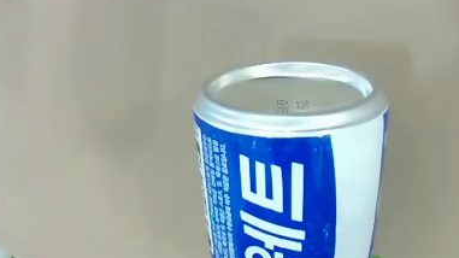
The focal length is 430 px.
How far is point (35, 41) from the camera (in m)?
0.218
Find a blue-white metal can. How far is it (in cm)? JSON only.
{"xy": [292, 133], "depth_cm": 9.0}
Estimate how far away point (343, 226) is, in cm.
10.1
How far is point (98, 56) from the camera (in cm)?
20.7
